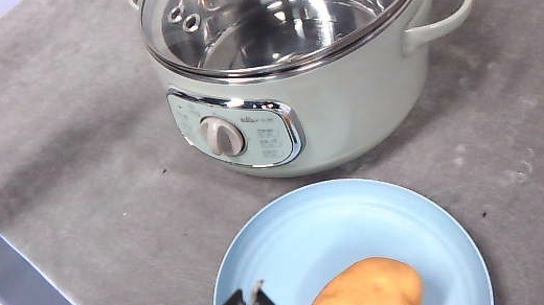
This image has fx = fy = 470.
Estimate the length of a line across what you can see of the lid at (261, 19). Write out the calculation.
Physical size: about 19.3 cm
Edges: (141, 19), (385, 19)
Size in the image = 385 - 141 = 244 px
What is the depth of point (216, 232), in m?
0.433
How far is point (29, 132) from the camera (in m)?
0.580
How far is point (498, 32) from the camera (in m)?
0.474
